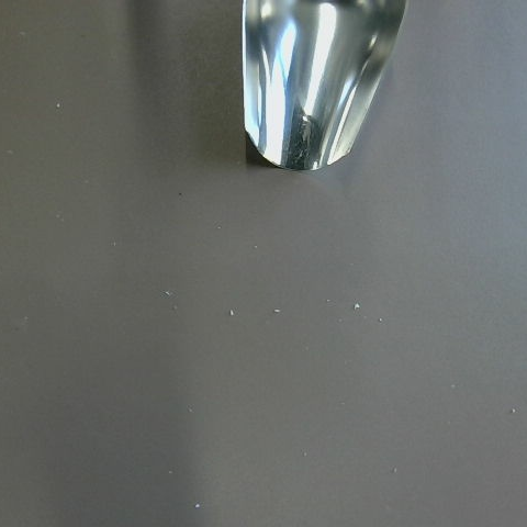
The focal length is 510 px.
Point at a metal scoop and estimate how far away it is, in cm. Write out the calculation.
Pixel: (314, 54)
Endpoints: (244, 85), (377, 85)
Span in the image = 377 − 244 = 133 px
Physical span ≈ 8.2 cm
Distance = focal length × physical span ÷ span in the image = 510 × 8.2 ÷ 133 = 31.4 cm
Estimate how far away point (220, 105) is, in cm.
33.4
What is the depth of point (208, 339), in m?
0.323
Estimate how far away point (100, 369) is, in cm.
31.9
